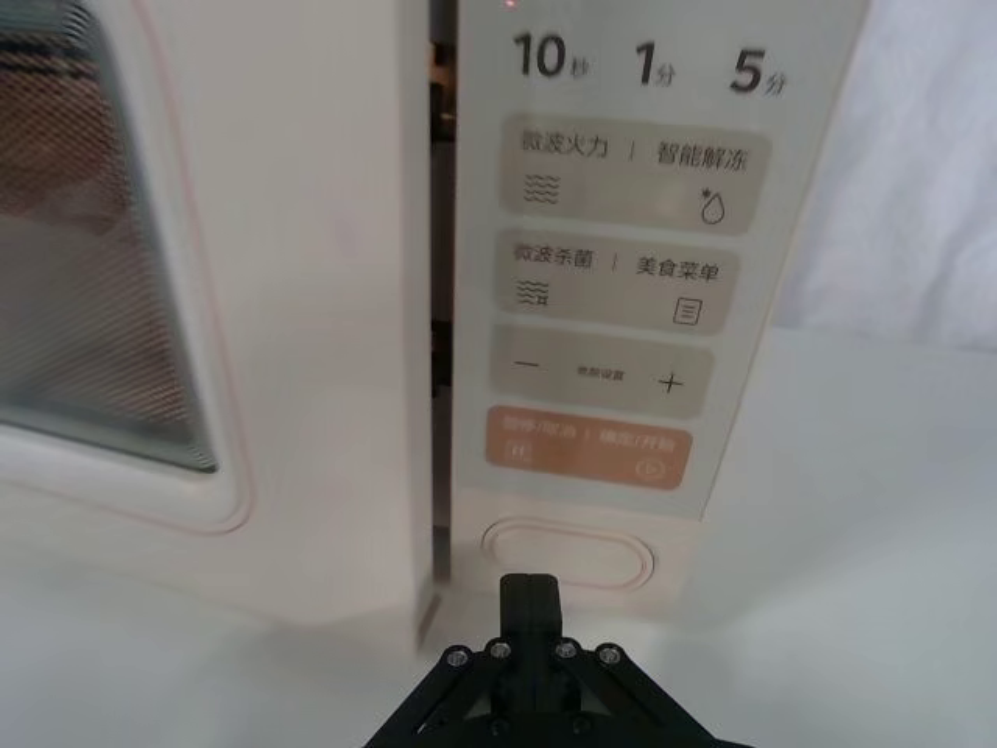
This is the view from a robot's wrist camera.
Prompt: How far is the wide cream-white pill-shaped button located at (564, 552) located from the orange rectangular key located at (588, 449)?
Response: 4.5 centimeters

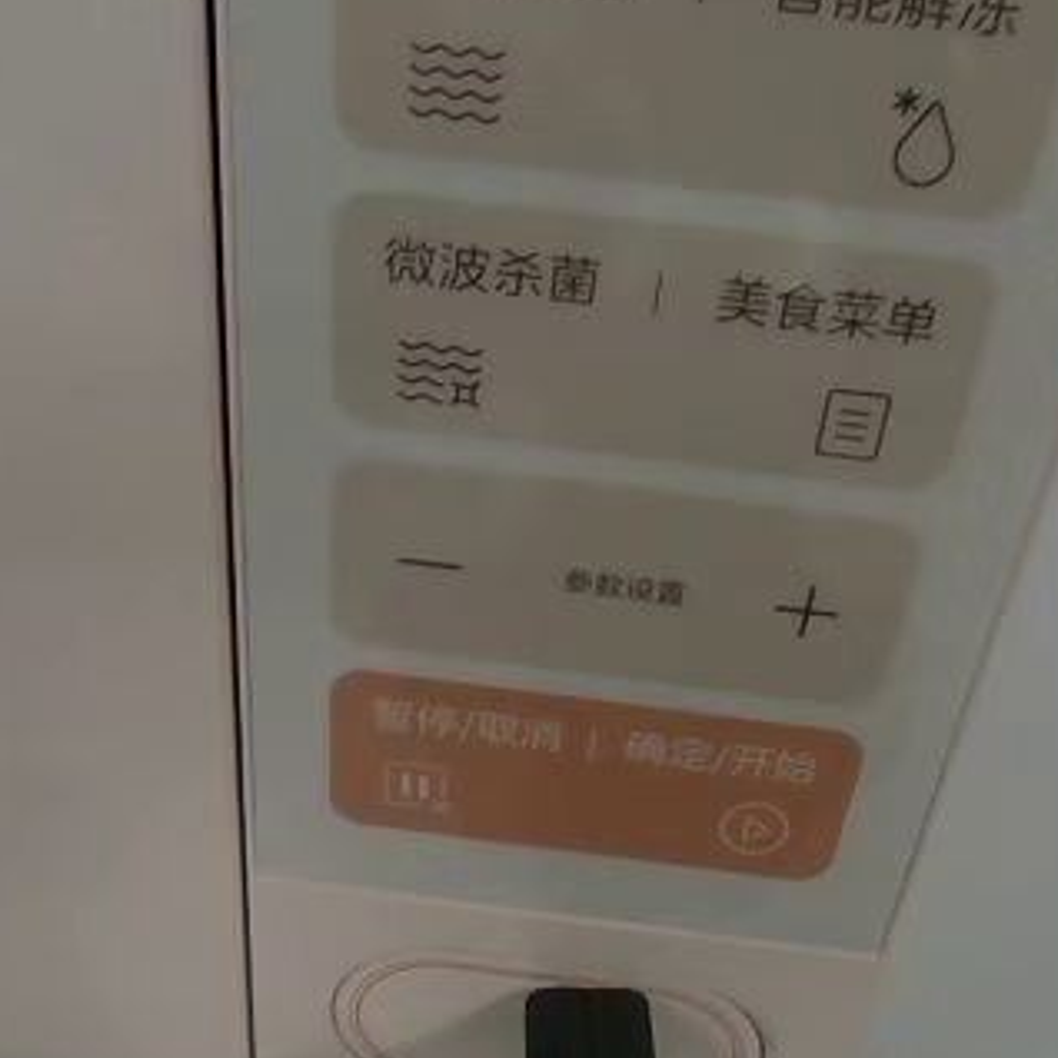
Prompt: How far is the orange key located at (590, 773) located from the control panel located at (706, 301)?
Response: 5.7 centimeters

